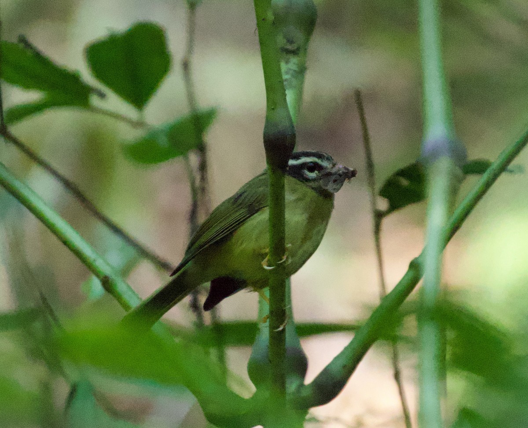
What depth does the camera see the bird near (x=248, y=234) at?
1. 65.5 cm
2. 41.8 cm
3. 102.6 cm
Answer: 2
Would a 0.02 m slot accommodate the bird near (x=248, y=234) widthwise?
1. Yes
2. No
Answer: 2
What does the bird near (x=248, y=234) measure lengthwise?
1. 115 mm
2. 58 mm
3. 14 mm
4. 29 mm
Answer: 1
